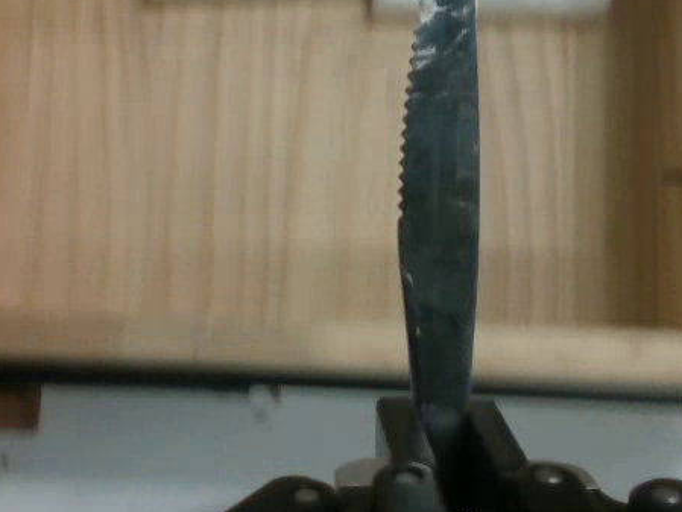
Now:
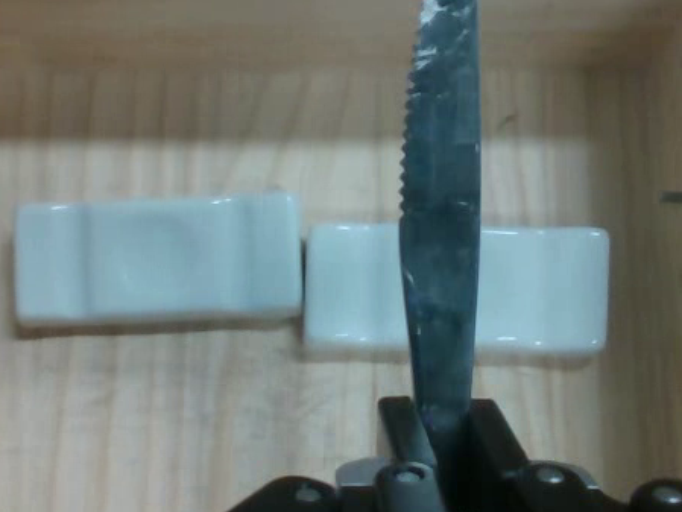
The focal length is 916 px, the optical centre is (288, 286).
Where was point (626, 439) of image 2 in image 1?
[625, 81]
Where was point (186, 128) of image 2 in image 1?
out of view
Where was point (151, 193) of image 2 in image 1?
out of view
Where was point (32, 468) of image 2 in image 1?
[159, 108]
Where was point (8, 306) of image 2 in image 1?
out of view
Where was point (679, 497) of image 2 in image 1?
on the gripper
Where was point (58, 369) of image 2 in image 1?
[176, 34]
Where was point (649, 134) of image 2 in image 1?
out of view
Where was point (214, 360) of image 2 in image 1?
[300, 26]
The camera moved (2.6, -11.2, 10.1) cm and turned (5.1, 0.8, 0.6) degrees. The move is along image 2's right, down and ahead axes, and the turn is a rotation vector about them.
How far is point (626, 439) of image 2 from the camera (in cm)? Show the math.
Match in image 1: (625, 81)
Lens distortion: small
Corrected for the turn = (625, 81) rotated by (-5.1, -0.8, -0.6) degrees = (604, 163)
Disparity in y = 163 - 439 = -276 px
Pixels from centre = 163 - 286 = -123 px
Depth = (focal length × move down - pixels from centre × move ahead) / disparity = (916 × (-11.2) - (-123) × 10.1) / (-276) = (-10259.2 - (-1242.3)) / (-276) = -9016.9 / (-276) = 32.7 cm
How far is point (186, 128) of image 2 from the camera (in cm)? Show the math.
Match in image 1: out of view, so can't triangulate
Depth ≈ 36.5 cm
